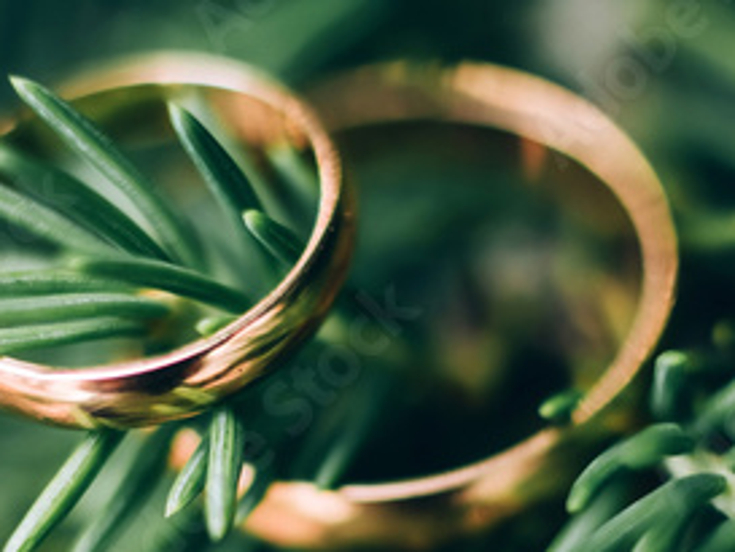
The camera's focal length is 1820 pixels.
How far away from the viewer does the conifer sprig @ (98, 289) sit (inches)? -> 2.9 inches
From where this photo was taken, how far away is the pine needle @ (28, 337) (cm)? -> 7.1 centimetres
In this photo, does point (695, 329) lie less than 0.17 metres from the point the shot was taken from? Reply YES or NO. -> YES
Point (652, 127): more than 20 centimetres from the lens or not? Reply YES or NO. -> NO
